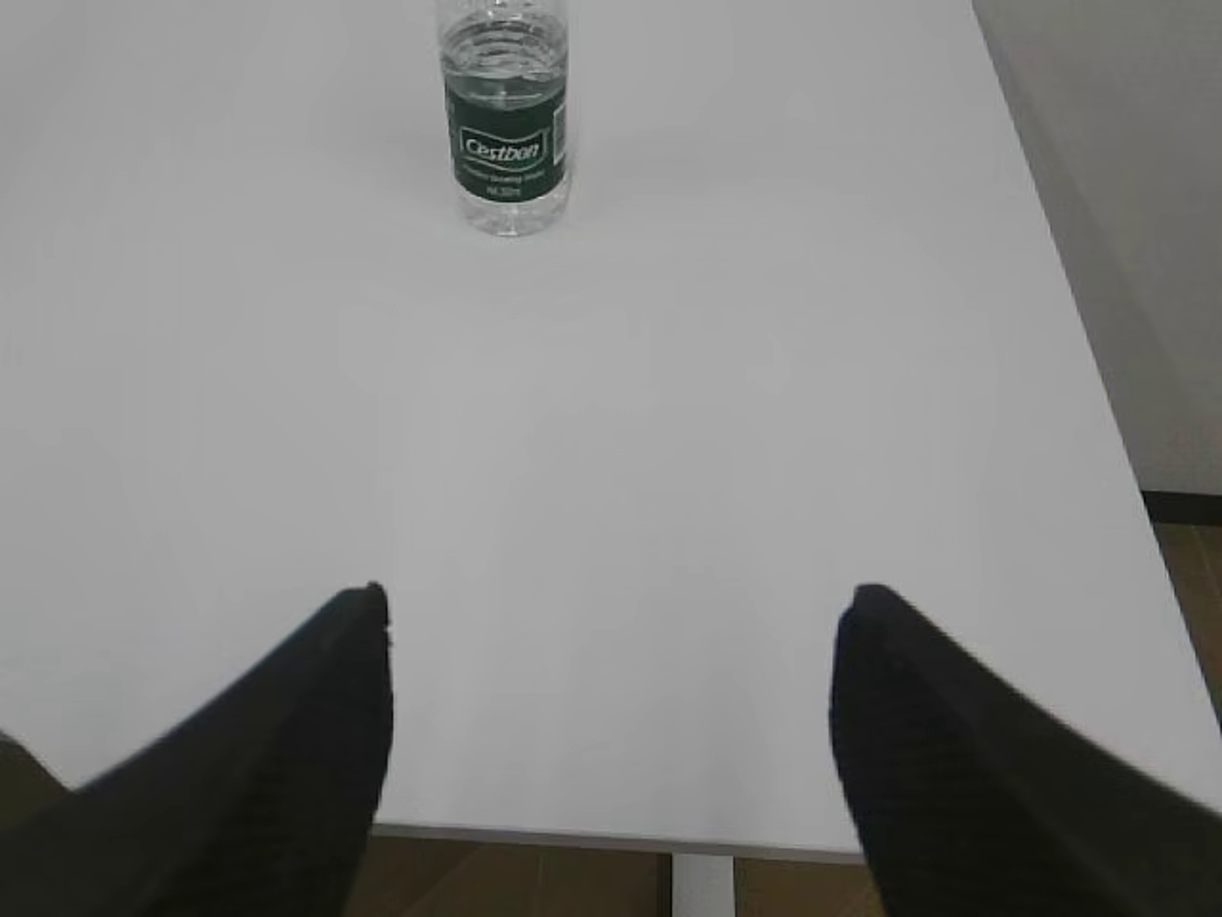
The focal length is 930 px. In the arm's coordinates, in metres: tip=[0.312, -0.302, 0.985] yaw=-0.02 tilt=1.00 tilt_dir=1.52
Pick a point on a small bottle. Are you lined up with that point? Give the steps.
Small bottle: pixel (503, 46)
Going straight down, the gripper lands at: (568, 868)
Offset right in the picture ≈ -0.033 m
Offset up in the picture ≈ 0.320 m
Picture right, in the arm's axes = (cos(yaw), sin(yaw)) = (cos(-0.02), sin(-0.02)) = (1.000, -0.020)
Picture up, in the arm's axes = (-sin(yaw), cos(yaw)) = (0.020, 1.000)
Move = offset right * picture right + offset up * picture up = -0.033 * (1.000, -0.020) + 0.320 * (0.020, 1.000) = (-0.027, 0.321) m
Target = tip + move = (0.312, -0.302) + (-0.027, 0.321) = (0.285, 0.019) m
Distance to move = sqrt((-0.027)^2 + 0.321^2) = 0.322 m
Lined up (within 0.02 m)? 0.322 >= 0.02, so no
